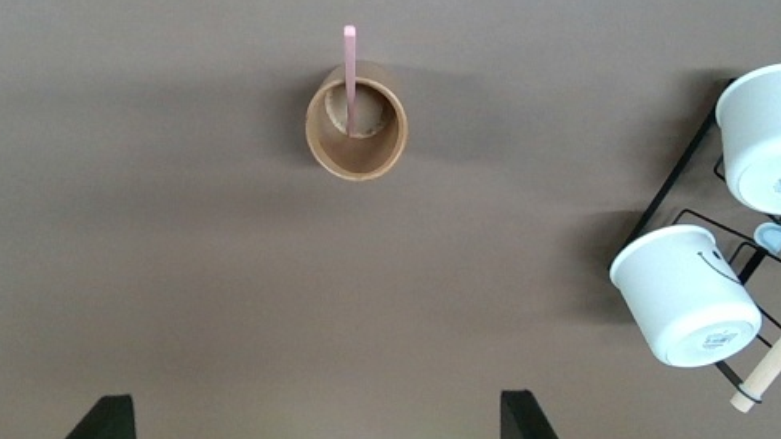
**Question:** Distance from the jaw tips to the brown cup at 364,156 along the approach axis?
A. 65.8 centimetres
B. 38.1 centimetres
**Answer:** B

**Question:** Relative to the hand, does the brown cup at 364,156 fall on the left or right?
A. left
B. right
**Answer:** B

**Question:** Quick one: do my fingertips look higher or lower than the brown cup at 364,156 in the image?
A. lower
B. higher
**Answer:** A

